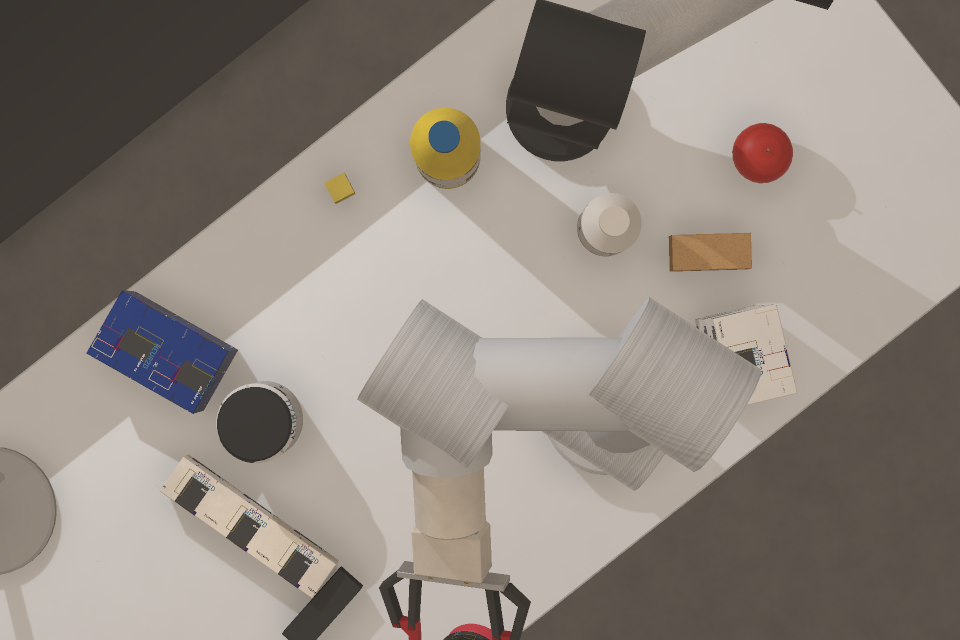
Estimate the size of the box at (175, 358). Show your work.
True size ≈ 13.2 cm
Edges: (105, 319), (218, 383)
Size in pixels = √((218 - 105)² + (383 - 319)²) = 130 px
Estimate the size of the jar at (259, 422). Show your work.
True size ≈ 8.0 cm
Edges: (247, 384), (272, 459)
Size in pixels = √((272 - 247)² + (459 - 384)²) = 79 px
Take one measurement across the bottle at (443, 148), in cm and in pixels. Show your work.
True size ≈ 6.8 cm
Edges: (411, 148), (480, 148)
Size in pixels = 480 - 411 = 69 px
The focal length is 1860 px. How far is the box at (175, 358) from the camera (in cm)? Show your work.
Distance = focal length × true size / size in pixels = 1860 × 13.2 / 130 = 188.9 cm
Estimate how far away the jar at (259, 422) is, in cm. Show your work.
Distance = focal length × true size / size in pixels = 1860 × 8.0 / 79 = 188.4 cm
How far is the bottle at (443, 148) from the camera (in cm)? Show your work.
Distance = focal length × true size / size in pixels = 1860 × 6.8 / 69 = 183.3 cm
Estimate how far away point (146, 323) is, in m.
1.911
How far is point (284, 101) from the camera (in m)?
2.902
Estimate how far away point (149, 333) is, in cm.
191.1
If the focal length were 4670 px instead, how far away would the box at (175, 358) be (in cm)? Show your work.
Distance = focal length × true size / size in pixels = 4670 × 13.2 / 130 = 474.2 cm
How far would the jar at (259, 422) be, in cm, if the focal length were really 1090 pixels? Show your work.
Distance = focal length × true size / size in pixels = 1090 × 8.0 / 79 = 110.4 cm
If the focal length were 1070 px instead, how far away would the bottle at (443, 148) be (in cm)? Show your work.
Distance = focal length × true size / size in pixels = 1070 × 6.8 / 69 = 105.4 cm
